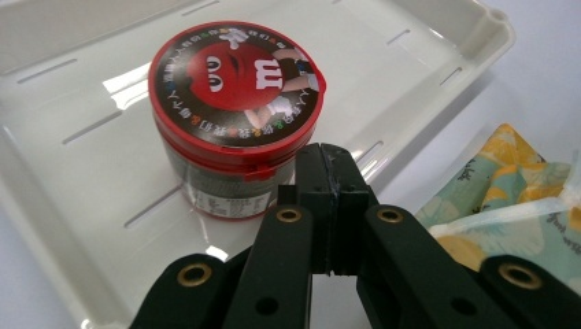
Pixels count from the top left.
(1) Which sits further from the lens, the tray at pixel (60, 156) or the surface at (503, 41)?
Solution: The surface at (503, 41).
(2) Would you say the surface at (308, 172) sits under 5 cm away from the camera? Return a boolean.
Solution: False
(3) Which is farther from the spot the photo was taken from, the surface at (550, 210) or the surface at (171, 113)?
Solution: The surface at (550, 210).
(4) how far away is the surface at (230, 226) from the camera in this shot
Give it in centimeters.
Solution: ~16.2 cm.
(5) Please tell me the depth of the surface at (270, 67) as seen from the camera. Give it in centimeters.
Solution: ~11.2 cm.
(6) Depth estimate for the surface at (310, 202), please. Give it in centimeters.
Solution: ~7.9 cm.
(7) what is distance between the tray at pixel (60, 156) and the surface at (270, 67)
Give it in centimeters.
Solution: ~13.7 cm.
